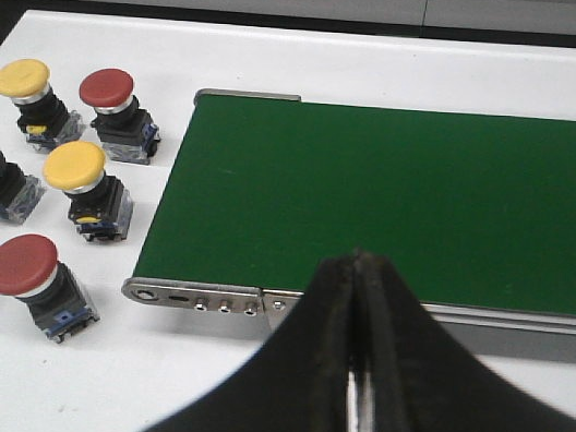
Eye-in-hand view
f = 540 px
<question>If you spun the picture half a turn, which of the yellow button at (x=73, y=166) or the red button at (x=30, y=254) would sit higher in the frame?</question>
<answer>the red button</answer>
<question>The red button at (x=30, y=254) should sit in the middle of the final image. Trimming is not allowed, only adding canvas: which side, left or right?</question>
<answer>left</answer>
